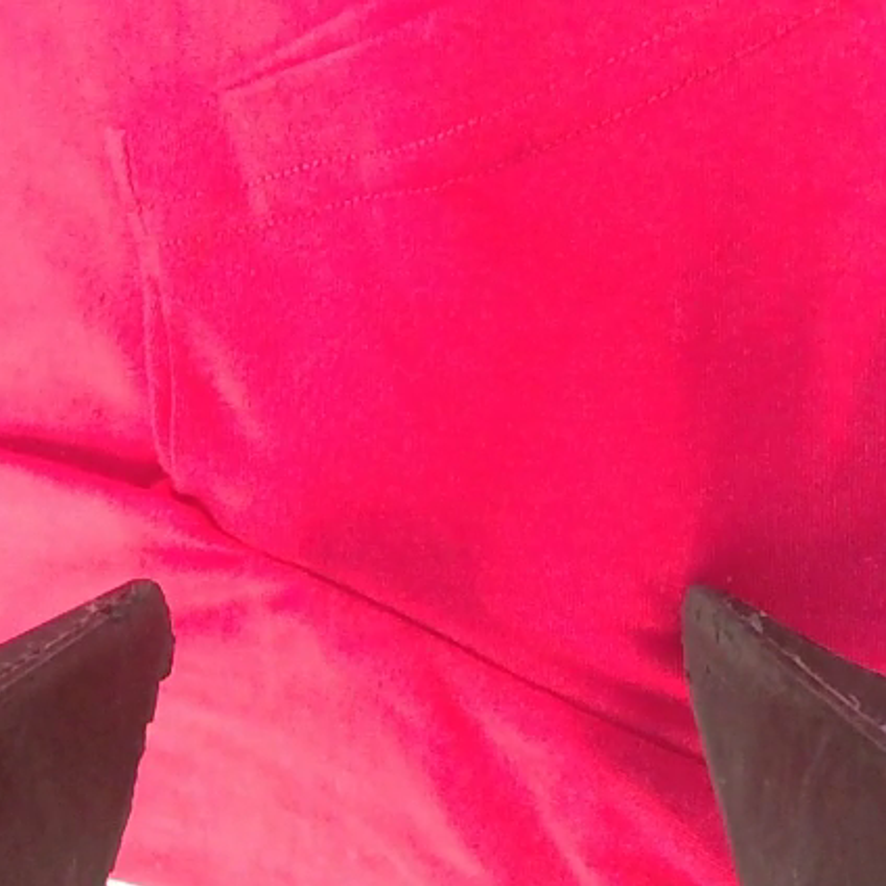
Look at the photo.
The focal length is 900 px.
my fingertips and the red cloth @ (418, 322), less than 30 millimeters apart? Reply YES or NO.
NO
